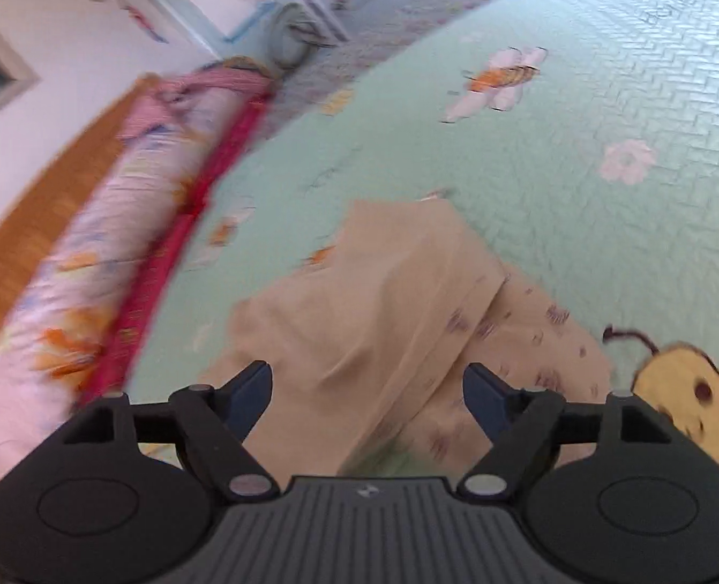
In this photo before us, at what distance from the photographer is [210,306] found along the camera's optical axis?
0.595 meters

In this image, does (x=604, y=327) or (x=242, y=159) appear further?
(x=242, y=159)

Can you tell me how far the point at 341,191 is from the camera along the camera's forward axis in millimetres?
524

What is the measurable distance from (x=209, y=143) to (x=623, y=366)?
122.2cm

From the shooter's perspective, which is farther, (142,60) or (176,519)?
(142,60)

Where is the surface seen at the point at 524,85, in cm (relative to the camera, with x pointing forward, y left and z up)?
(38.2, -18.5, 23.1)

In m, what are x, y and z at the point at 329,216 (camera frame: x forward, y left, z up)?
(0.504, 0.039, 0.096)

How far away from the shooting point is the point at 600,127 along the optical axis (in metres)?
0.276

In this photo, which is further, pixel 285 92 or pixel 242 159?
pixel 285 92

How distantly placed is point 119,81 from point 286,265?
5.808 ft

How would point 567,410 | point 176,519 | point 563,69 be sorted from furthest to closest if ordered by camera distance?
1. point 563,69
2. point 567,410
3. point 176,519

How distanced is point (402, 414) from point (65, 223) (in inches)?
52.91

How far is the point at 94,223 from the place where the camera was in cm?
77.6

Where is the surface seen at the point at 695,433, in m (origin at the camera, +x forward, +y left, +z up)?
(0.134, -0.161, -0.071)

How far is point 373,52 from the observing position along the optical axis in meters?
0.935

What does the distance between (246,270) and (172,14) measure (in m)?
2.391

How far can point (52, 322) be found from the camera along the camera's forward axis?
612mm

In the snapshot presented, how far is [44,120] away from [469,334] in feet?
5.905

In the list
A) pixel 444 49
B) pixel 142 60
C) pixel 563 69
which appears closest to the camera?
pixel 563 69

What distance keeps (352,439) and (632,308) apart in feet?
0.567

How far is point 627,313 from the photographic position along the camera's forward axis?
191 millimetres

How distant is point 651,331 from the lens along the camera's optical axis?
0.176 metres

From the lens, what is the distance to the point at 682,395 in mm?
148
